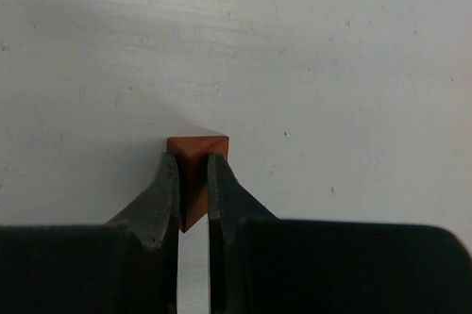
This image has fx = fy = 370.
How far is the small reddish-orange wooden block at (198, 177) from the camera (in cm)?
15.3
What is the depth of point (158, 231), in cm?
7.3
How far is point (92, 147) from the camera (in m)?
0.148
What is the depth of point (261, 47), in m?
0.165
